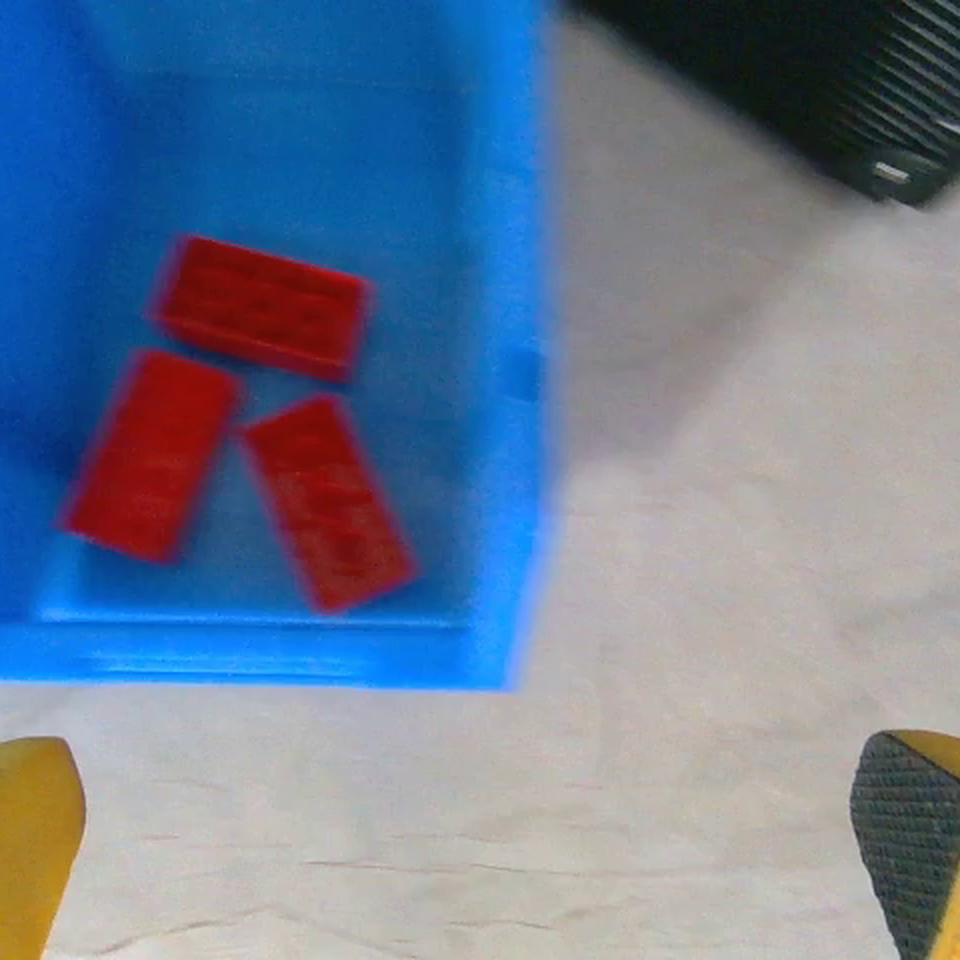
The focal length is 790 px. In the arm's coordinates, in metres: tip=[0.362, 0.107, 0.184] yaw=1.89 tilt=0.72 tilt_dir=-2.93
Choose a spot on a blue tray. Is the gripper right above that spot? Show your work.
Blue tray: pixel (35, 145)
Spot straight below the gripper: (423, 723)
Gap right in the picture ≈ -0.117 m
Gap up in the picture ≈ 0.168 m
Picture right, in the arm's axes = (cos(yaw), sin(yaw)) = (cos(1.89), sin(1.89)) = (-0.314, 0.949)
Picture up, in the arm's axes = (-sin(yaw), cos(yaw)) = (-0.949, -0.314)
Move = gap right · picture right + gap up · picture up = -0.117 · (-0.314, 0.949) + 0.168 · (-0.949, -0.314) = (-0.123, -0.164) m
Goal = tip + move = (0.362, 0.107) + (-0.123, -0.164) = (0.239, -0.057) m
Length of the move = √((-0.123)² + (-0.164)²) = 0.205 m
Lined up (within 0.02 m)? 0.205 ≥ 0.02, so no
